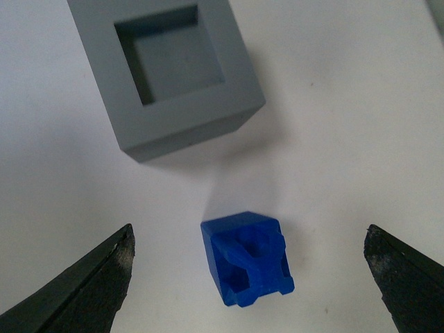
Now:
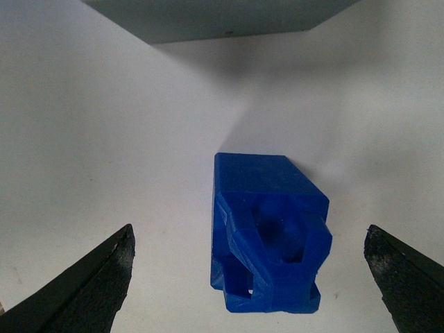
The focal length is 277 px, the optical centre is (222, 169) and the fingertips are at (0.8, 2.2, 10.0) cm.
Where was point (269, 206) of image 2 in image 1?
[245, 234]
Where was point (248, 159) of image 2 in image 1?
[223, 218]
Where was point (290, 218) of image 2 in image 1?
[260, 240]
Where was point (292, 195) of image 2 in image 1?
[255, 224]
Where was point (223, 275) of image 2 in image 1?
[230, 289]
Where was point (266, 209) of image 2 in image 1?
[243, 237]
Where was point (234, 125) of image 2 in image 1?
[208, 200]
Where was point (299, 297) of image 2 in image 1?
[277, 275]
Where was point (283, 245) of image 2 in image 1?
[260, 255]
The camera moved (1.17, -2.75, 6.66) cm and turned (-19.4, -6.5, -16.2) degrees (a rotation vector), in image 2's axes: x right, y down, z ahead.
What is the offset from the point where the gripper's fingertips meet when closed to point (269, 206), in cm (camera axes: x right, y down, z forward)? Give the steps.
Same point in image 1: (245, 234)
Lens distortion: small
Without the rotation = (245, 234) rotated by (19.4, 6.5, 16.2) degrees = (270, 149)
Disparity in y = 149 - 206 = -57 px
Pixels from centre = 149 - 169 = -20 px
Depth = (focal length × move down - pixels from centre × move ahead) / disparity = (277 × (-2.75) - (-20) × 6.66) / (-57) = (-761.75 - (-133.2)) / (-57) = -628.55 / (-57) = 11.0 cm
Right of the camera = (x - centre x) × depth / focal length = (269 - 222) × 11.0 / 277 = 1.9 cm
Down from the camera = (y - centre y) × depth / focal length = (206 - 169) × 11.0 / 277 = 1.5 cm
Offset = (right, down, depth) - fingertips = (1.9, 1.5, 11.0) - (0.8, 2.2, 10.0) = (1.1, -0.7, 1.0) cm
Between the fingers? maybe
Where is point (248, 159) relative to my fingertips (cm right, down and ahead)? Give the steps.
Same point in image 1: (223, 218)
Lens distortion: small
Without the rotation = (223, 218) rotated by (19.4, 6.5, 16.2) degrees = (254, 127)
Disparity in y = 127 - 159 = -32 px
Pixels from centre = 127 - 169 = -42 px
Depth = (focal length × move down - pixels from centre × move ahead) / disparity = (277 × (-2.75) - (-42) × 6.66) / (-32) = (-761.75 - (-279.72)) / (-32) = -482.03 / (-32) = 15.1 cm
Right of the camera = (x - centre x) × depth / focal length = (248 - 222) × 15.1 / 277 = 1.4 cm
Down from the camera = (y - centre y) × depth / focal length = (159 - 169) × 15.1 / 277 = -0.5 cm
Offset = (right, down, depth) - fingertips = (1.4, -0.5, 15.1) - (0.8, 2.2, 10.0) = (0.6, -2.7, 5.1) cm
Between the fingers? no
